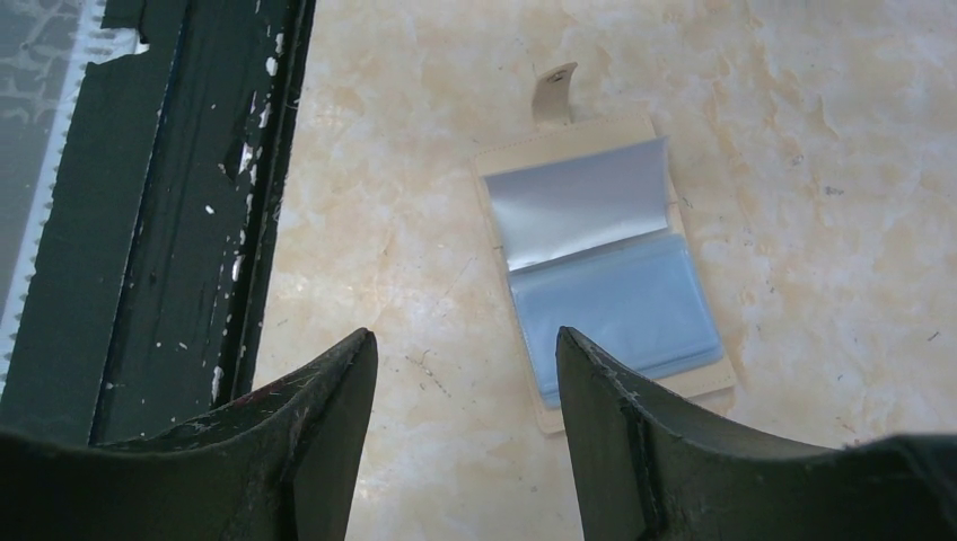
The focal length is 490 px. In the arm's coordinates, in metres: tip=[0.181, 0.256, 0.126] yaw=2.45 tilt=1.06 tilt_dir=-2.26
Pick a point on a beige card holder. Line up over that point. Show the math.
Beige card holder: at (563, 141)
Where the gripper would land: (472, 352)
Offset right in the image ~ 0.052 m
Offset up in the image ~ 0.119 m
Image right, in the arm's axes = (cos(yaw), sin(yaw)) = (cos(2.45), sin(2.45)) = (-0.770, 0.638)
Image up, in the arm's axes = (-sin(yaw), cos(yaw)) = (-0.638, -0.770)
Move = offset right * image right + offset up * image up = 0.052 * (-0.770, 0.638) + 0.119 * (-0.638, -0.770) = (-0.116, -0.058) m
Goal = tip + move = (0.181, 0.256) + (-0.116, -0.058) = (0.065, 0.198) m
Distance to move = sqrt((-0.116)**2 + (-0.058)**2) = 0.130 m
Lined up before moving (within 0.02 m)? 0.130 >= 0.02, so no
